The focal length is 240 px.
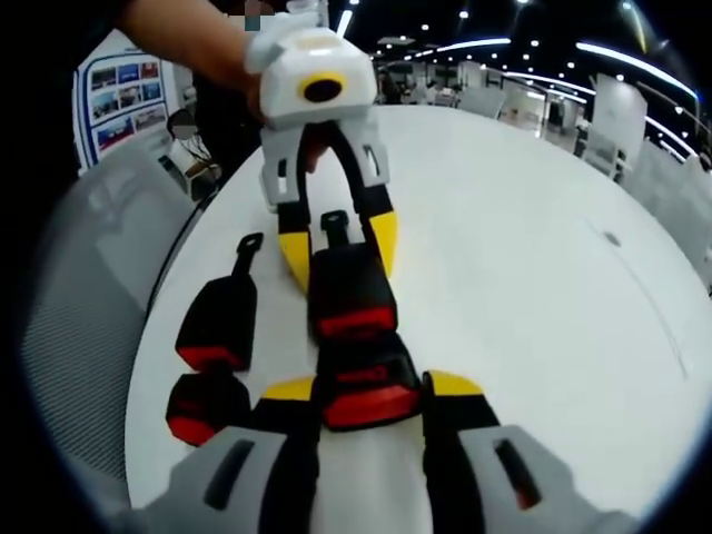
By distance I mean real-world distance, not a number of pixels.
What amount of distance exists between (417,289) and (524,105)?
6.039 meters

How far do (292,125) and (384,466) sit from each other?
204mm

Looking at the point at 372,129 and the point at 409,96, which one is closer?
the point at 372,129

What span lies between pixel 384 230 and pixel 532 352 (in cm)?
13.7

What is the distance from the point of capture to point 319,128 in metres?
0.153

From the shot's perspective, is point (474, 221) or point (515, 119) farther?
point (515, 119)

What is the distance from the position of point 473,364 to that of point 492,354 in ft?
0.051

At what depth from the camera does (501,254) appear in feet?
0.636

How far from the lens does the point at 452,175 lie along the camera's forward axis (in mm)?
328

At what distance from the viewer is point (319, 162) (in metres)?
0.397

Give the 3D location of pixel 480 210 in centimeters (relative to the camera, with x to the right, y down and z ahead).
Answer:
(13.8, -7.6, 24.9)

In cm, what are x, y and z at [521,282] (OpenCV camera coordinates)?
(13.4, 0.6, 16.8)

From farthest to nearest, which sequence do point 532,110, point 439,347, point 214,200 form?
1. point 532,110
2. point 214,200
3. point 439,347

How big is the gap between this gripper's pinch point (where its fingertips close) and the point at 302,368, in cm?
4.3

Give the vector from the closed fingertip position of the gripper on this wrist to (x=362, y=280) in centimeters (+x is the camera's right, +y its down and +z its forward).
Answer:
(-0.5, -5.8, 1.5)

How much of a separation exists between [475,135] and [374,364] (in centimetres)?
74.2

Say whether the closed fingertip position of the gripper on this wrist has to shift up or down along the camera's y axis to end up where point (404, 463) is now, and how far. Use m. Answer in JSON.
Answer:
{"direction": "down", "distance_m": 0.034}

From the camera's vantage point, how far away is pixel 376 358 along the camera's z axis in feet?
0.364

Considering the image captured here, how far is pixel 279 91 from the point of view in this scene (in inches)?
3.47

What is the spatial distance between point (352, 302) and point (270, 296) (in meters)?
0.082

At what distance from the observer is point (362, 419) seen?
92 mm

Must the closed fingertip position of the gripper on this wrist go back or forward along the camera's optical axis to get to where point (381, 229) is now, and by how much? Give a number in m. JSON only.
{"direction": "forward", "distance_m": 0.039}

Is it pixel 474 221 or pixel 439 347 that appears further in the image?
pixel 474 221

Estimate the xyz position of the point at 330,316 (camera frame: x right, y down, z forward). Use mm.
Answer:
(-17, 22, 124)

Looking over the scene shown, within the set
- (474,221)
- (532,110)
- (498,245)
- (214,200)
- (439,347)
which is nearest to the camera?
(439,347)

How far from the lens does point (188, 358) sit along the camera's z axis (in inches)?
4.35

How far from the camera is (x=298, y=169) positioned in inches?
5.92
